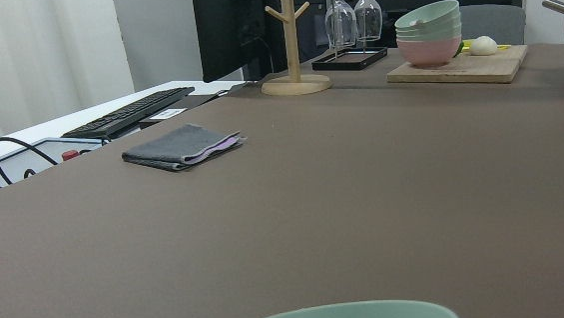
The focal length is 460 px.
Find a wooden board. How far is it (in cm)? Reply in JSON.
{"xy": [497, 68], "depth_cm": 89.4}
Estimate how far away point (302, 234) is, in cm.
41.1
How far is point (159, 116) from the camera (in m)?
1.01
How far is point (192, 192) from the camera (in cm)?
52.1
